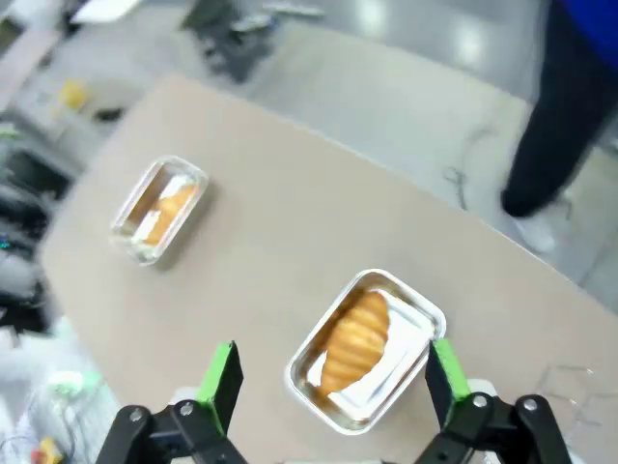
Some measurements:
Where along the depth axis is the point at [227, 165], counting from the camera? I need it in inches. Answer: around 23.7 in
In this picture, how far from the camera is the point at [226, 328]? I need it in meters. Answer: around 0.508 m
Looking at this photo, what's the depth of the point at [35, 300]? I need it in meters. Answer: around 1.778 m
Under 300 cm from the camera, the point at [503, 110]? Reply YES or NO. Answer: YES
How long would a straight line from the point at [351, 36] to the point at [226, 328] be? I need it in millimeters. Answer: around 1919 mm
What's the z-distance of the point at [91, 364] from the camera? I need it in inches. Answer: around 27.9 in
